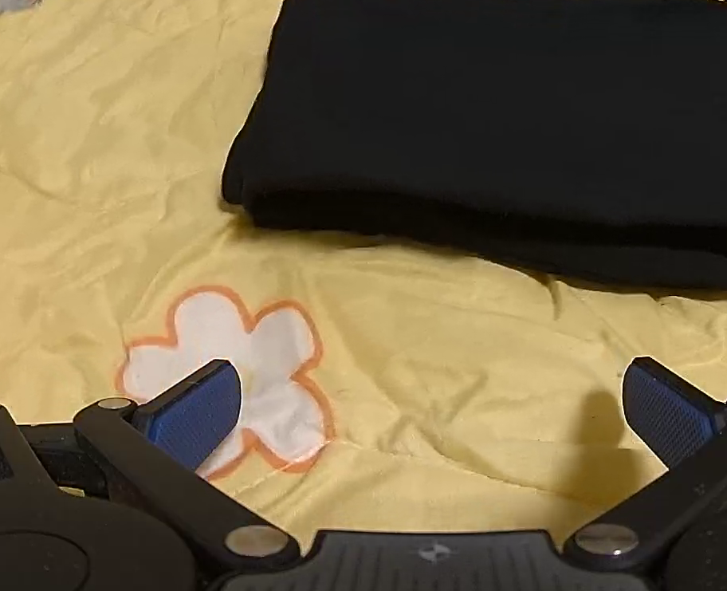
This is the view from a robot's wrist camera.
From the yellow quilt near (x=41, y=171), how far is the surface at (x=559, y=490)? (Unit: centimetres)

Roughly 23.8 cm.

